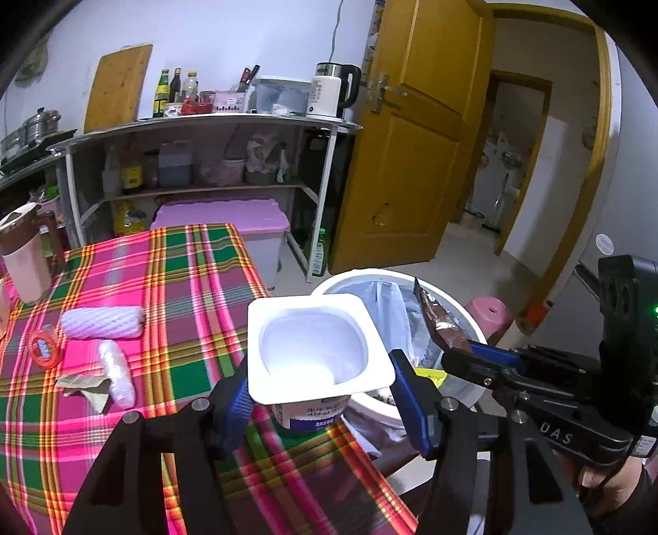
Which is the more distant of the sachet @ (438, 321) and the spot at (221, 202)? the spot at (221, 202)
Please report the distance between the lens and the trash bin @ (469, 321). roughly 32 cm
How far is the spot at (438, 235) from me, looking through this camera? roughly 152 cm
The plaid tablecloth @ (185, 288) vs the empty white yogurt cup @ (315, 354): how much deeper into the scene is the first? roughly 15 cm
The spot at (135, 176) or the spot at (432, 373), which one's closer? the spot at (432, 373)
If I'm looking through this camera, how far away is the spot at (265, 476)? roughly 14 cm
Please estimate how far the empty white yogurt cup @ (315, 354) lies from the sachet @ (438, 321). roughly 10 cm
How far does the plaid tablecloth @ (185, 288) sit from the spot at (135, 176)? roughly 98 cm
